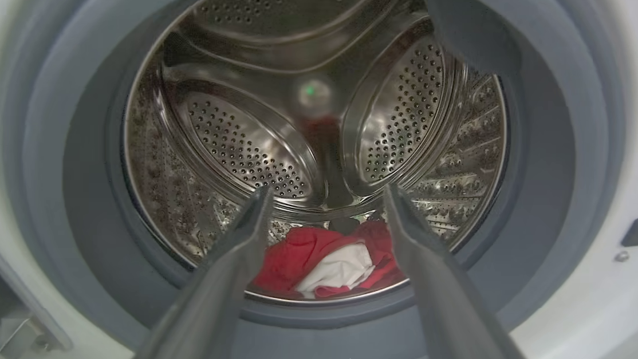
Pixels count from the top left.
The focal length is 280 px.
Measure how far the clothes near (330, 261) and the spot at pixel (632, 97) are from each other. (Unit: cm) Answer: Around 30 centimetres
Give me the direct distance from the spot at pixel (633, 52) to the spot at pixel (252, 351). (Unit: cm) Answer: Around 32 centimetres
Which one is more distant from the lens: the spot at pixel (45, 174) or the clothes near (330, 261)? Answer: The clothes near (330, 261)
